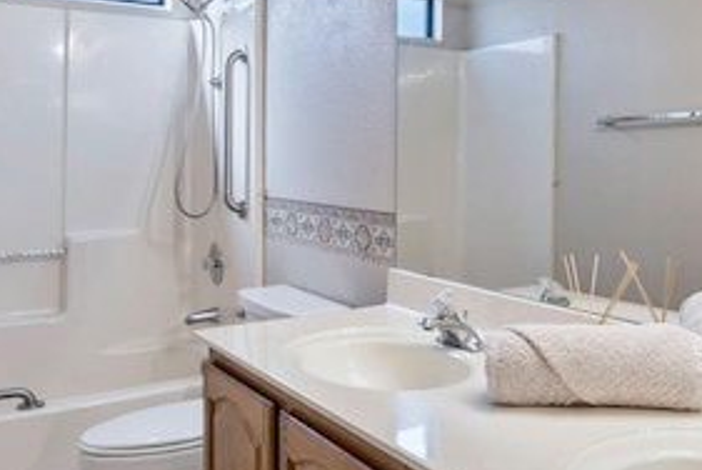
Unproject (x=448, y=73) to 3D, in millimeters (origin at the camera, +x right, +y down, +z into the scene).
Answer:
(272, -443, 1991)

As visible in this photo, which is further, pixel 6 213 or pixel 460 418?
pixel 6 213

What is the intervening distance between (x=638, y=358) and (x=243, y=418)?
895 mm

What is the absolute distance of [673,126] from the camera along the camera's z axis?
1301 mm

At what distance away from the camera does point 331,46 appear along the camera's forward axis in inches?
101

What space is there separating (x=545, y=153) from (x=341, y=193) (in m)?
1.03

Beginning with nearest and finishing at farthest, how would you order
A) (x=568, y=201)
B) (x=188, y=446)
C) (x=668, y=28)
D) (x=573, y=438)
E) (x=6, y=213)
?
1. (x=573, y=438)
2. (x=668, y=28)
3. (x=568, y=201)
4. (x=188, y=446)
5. (x=6, y=213)

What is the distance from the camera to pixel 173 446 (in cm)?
235

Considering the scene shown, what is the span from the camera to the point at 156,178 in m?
3.65

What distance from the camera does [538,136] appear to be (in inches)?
65.2

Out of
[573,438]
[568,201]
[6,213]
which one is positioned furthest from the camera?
[6,213]

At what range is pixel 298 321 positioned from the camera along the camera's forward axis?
6.60 feet

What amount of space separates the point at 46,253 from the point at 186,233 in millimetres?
560

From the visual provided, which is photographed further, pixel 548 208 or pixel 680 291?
pixel 548 208

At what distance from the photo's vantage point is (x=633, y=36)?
136 centimetres

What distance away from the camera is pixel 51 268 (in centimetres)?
351

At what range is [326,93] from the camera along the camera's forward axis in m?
2.61

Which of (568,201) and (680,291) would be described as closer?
(680,291)

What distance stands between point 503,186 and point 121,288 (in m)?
2.26

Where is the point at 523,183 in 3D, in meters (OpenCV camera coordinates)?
(0.42, -0.12, 1.73)

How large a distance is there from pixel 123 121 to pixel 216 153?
41 cm

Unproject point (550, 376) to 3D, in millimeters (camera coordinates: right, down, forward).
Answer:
(330, 229, 1202)

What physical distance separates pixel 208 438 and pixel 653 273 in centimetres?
115
